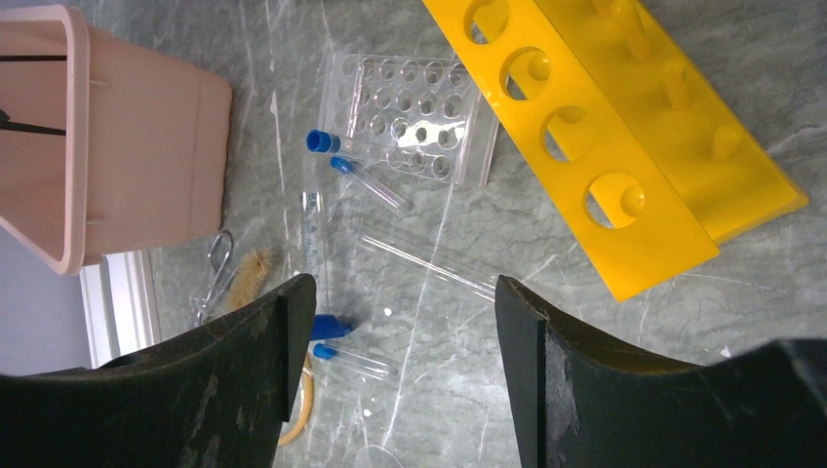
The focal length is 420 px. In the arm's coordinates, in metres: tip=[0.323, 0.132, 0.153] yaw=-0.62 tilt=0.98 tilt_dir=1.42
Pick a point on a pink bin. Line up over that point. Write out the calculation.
Pink bin: pixel (113, 187)
Spot straight below the gripper: (542, 254)
Gap right in the image ≈ -0.319 m
Gap up in the image ≈ 0.050 m
Image right, in the arm's axes = (cos(yaw), sin(yaw)) = (cos(-0.62), sin(-0.62)) = (0.814, -0.581)
Image up, in the arm's axes = (-sin(yaw), cos(yaw)) = (0.581, 0.814)
Move = gap right × image right + gap up × image up = -0.319 × (0.814, -0.581) + 0.050 × (0.581, 0.814) = (-0.231, 0.226) m
Goal = tip + move = (0.323, 0.132) + (-0.231, 0.226) = (0.092, 0.358) m
Distance to move = √((-0.231)² + 0.226²) = 0.323 m
Lined up to begin with (within 0.02 m)? 0.323 ≥ 0.02, so no
